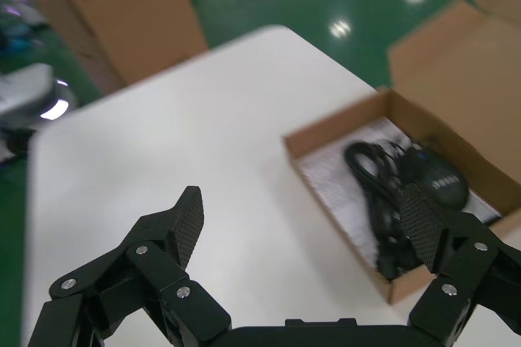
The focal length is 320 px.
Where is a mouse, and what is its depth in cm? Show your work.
Location: (426, 170)
Endpoints: (398, 158), (469, 194)
Span in pixels = √((469 − 398)² + (194 − 158)²) = 80 px
Real span ≈ 8.7 cm
Distance from the camera = focal length × real span ÷ span in pixels = 320 × 8.7 ÷ 80 = 34.8 cm
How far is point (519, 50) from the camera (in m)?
0.38
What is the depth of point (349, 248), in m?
0.36
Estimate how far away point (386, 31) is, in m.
1.80
